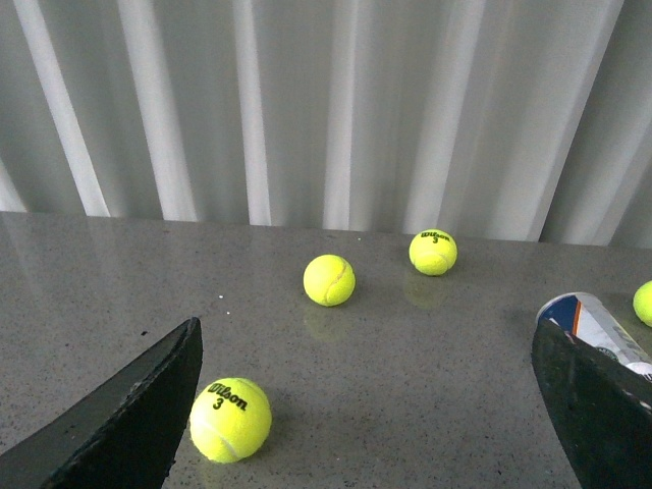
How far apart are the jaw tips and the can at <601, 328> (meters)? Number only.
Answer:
0.34
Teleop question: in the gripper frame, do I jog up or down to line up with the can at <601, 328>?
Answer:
down
